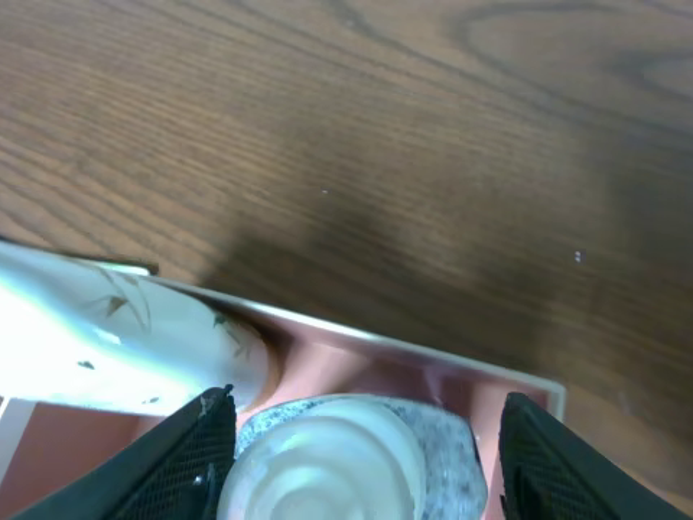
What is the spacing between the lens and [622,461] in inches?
8.65

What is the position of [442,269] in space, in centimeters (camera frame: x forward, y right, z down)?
(25.9, 5.4, 0.5)

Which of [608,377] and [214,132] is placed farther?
[214,132]

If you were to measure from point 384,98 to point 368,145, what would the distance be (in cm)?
3.4

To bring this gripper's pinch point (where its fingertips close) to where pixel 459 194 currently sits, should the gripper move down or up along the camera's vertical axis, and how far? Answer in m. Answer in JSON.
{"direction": "up", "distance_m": 0.073}

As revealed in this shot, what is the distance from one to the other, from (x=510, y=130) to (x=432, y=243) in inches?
3.36

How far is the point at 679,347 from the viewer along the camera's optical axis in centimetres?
23.0

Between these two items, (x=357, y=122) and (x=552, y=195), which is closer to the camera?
(x=552, y=195)

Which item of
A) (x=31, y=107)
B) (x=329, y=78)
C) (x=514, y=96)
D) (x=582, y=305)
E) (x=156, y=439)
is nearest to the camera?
(x=156, y=439)

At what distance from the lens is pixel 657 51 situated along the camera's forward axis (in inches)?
10.96

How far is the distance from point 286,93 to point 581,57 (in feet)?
0.615

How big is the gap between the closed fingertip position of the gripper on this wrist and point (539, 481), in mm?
35

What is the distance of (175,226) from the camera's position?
0.953ft

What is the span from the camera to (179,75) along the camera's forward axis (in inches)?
12.74

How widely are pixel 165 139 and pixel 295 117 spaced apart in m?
0.087

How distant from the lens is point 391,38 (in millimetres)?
308

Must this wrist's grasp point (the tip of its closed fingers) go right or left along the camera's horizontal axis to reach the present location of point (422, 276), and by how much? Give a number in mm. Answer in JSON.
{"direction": "right", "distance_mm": 39}

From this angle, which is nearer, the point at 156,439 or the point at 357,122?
the point at 156,439

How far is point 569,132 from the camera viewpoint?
272 mm

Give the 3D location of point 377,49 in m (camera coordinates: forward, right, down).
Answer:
(0.307, 0.021, -0.139)

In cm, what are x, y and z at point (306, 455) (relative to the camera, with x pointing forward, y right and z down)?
(8.2, -0.7, 3.4)

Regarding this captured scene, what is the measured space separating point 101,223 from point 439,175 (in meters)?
0.212

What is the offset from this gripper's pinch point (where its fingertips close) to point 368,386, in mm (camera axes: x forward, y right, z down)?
(150, 9, 32)

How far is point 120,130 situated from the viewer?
1.042ft

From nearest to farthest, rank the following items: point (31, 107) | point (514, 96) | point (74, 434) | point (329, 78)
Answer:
point (74, 434) < point (514, 96) < point (329, 78) < point (31, 107)

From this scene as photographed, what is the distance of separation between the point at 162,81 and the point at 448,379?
0.887ft

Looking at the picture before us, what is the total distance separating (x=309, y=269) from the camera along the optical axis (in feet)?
0.886
